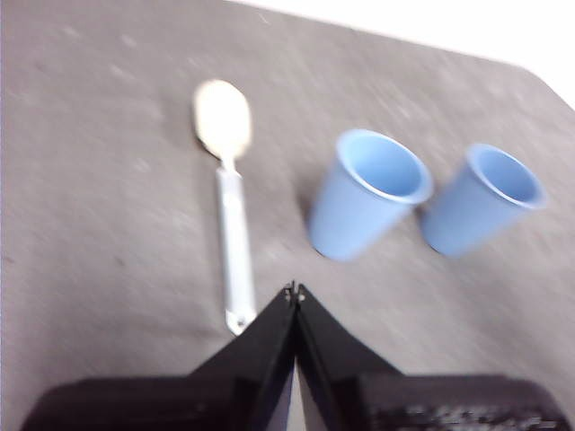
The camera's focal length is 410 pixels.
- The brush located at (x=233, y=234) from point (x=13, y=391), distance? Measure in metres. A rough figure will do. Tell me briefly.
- Close to 0.18 meters.
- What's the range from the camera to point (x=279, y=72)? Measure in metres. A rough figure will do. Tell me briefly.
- About 0.59 meters from the camera.
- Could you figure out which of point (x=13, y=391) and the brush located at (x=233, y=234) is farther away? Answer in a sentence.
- The brush located at (x=233, y=234) is deeper.
